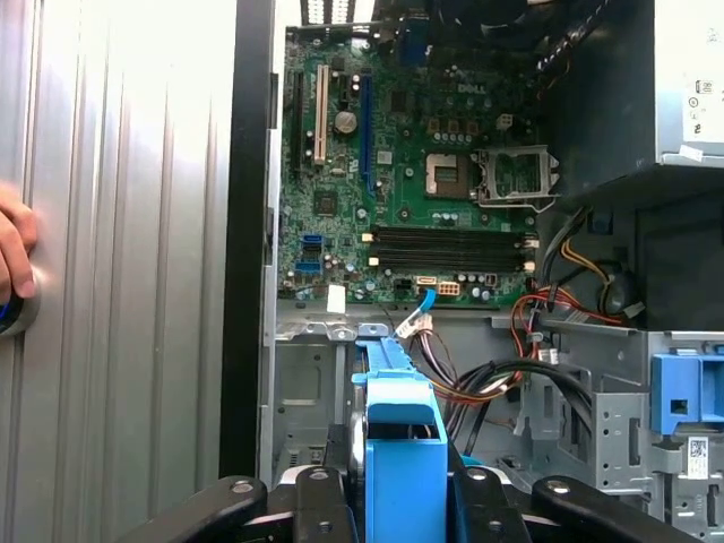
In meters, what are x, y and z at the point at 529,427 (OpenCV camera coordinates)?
(0.139, 0.124, 0.367)

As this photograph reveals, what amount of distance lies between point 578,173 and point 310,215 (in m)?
0.227

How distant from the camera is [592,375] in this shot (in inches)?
12.76

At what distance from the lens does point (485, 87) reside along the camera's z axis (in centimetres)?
41.4

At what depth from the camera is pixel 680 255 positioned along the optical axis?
37.5 cm

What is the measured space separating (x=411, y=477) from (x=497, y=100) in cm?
38.8

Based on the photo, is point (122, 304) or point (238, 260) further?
point (122, 304)

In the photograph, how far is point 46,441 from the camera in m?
0.388

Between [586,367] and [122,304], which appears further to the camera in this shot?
[122,304]

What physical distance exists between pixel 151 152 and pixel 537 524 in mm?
420

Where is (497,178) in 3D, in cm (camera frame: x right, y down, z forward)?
(12.4, -9.0, 40.8)

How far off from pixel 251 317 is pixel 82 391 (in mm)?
260

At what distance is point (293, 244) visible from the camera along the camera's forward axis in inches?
15.57

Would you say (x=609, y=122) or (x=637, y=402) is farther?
(x=609, y=122)

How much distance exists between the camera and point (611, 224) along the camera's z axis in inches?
16.94

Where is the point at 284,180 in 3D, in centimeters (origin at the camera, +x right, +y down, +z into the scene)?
(-6.9, -8.6, 39.7)

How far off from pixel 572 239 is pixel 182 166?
0.372m

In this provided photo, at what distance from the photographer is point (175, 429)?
0.398 metres

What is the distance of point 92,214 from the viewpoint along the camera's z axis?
15.74 inches

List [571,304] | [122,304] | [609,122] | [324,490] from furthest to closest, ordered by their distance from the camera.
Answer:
[122,304]
[571,304]
[609,122]
[324,490]

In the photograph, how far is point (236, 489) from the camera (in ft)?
0.336

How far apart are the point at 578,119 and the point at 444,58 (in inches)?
5.28

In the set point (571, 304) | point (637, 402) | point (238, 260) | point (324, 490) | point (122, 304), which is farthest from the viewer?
point (122, 304)
